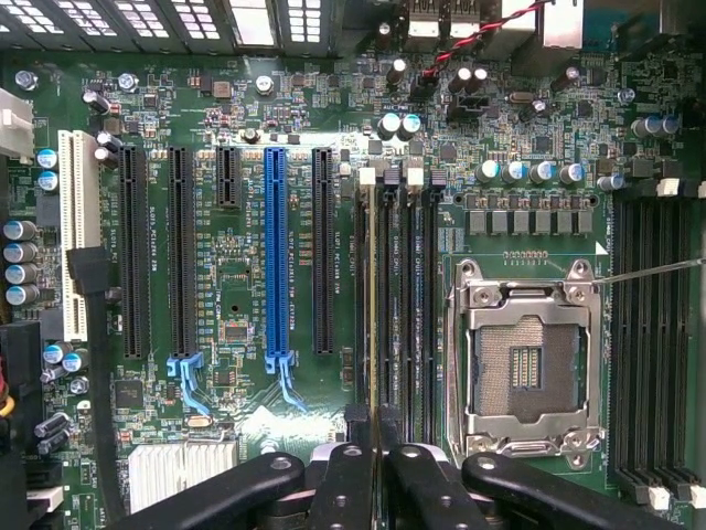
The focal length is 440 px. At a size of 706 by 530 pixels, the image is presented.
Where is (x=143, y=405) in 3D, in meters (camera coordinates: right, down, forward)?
(-0.094, 0.061, 0.195)

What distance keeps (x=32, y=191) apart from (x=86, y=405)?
9.7cm

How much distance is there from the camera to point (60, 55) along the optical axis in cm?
18.6

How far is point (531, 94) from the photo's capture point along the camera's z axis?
7.95 inches

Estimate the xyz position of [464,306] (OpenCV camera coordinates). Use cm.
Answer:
(5.3, 1.7, 20.2)

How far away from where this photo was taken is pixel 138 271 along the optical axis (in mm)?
188

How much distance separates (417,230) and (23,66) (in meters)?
0.185

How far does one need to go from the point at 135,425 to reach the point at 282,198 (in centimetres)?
12.2

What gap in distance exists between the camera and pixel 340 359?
0.201 meters

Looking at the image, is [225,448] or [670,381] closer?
[225,448]

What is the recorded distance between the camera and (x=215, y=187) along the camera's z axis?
0.194 metres

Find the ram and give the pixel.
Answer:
(374,321)

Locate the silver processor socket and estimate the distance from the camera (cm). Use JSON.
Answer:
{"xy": [530, 370], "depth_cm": 20.7}

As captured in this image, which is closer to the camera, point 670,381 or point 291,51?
point 291,51

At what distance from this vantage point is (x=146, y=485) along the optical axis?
18.6cm

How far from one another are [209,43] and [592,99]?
179 millimetres

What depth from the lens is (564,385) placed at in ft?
0.682

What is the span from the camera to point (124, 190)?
18.6 centimetres
